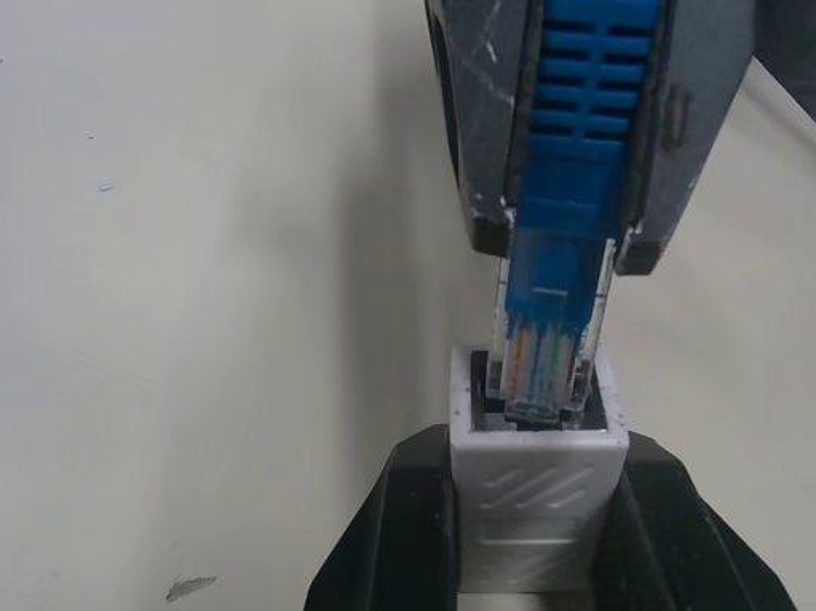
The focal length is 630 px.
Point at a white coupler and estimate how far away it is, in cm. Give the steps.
Location: (534, 496)
Endpoints: (451, 469), (621, 469)
Span in pixels = 621 − 451 = 170 px
True span ≈ 2.0 cm
Distance from the camera = focal length × true span / span in pixels = 630 × 2.0 / 170 = 7.4 cm
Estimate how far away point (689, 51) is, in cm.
5.7
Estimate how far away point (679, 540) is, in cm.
6.5
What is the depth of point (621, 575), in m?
0.071
